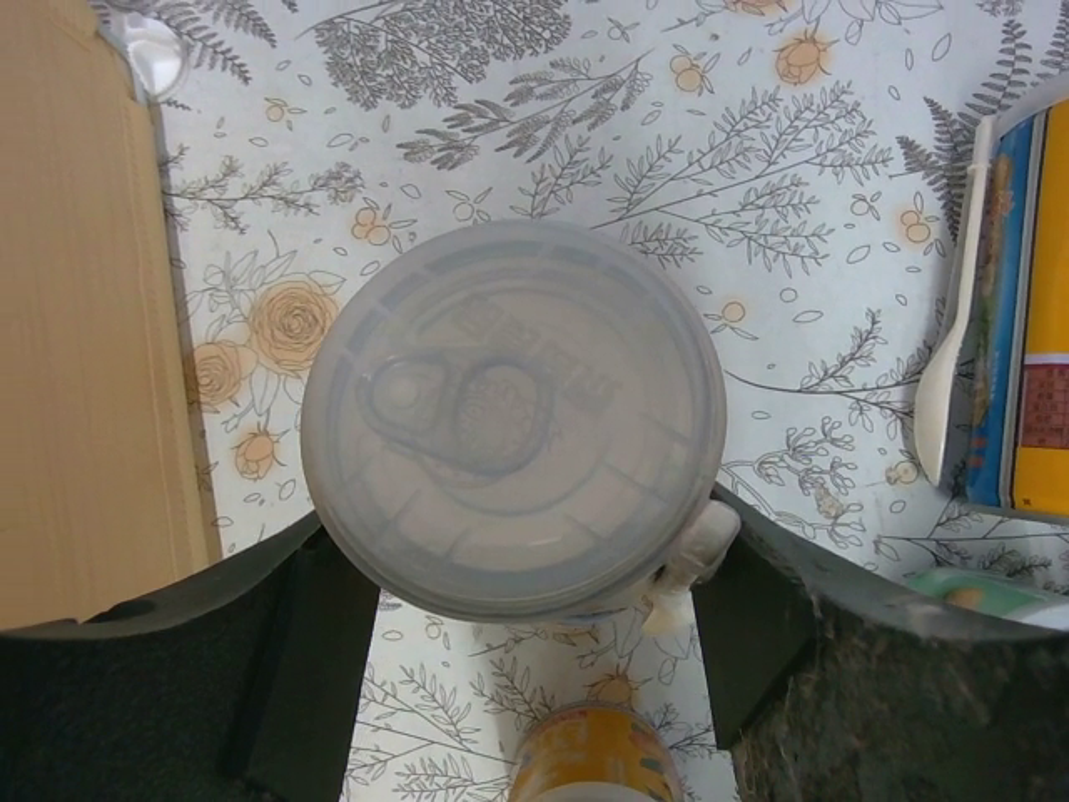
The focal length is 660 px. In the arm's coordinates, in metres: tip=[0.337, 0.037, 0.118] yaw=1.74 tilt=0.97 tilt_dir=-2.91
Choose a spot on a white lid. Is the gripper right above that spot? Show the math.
White lid: at (513, 413)
Going straight down, the gripper lands at: (537, 490)
Error right in the image ≈ 0.001 m
Error up in the image ≈ 0.013 m
Image right, in the arm's axes = (cos(yaw), sin(yaw)) = (cos(1.74), sin(1.74)) = (-0.168, 0.986)
Image up, in the arm's axes = (-sin(yaw), cos(yaw)) = (-0.986, -0.168)
Move = error right × image right + error up × image up = 0.001 × (-0.168, 0.986) + 0.013 × (-0.986, -0.168) = (-0.013, -0.001) m
Target = tip + move = (0.337, 0.037) + (-0.013, -0.001) = (0.324, 0.036) m
Distance to move = √((-0.013)² + (-0.001)²) = 0.013 m
Lined up (within 0.02 m)? 0.013 < 0.02, so yes
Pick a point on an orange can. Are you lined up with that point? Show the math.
Orange can: at (592, 751)
Going straight down, the gripper lands at: (537, 490)
Error right in the image ≈ 0.011 m
Error up in the image ≈ -0.085 m
Image right, in the arm's axes = (cos(yaw), sin(yaw)) = (cos(1.74), sin(1.74)) = (-0.168, 0.986)
Image up, in the arm's axes = (-sin(yaw), cos(yaw)) = (-0.986, -0.168)
Move = error right × image right + error up × image up = 0.011 × (-0.168, 0.986) + (-0.085) × (-0.986, -0.168) = (0.082, 0.025) m
Target = tip + move = (0.337, 0.037) + (0.082, 0.025) = (0.419, 0.062) m
Distance to move = √(0.082² + 0.025²) = 0.086 m
Lined up (within 0.02 m)? 0.086 ≥ 0.02, so no
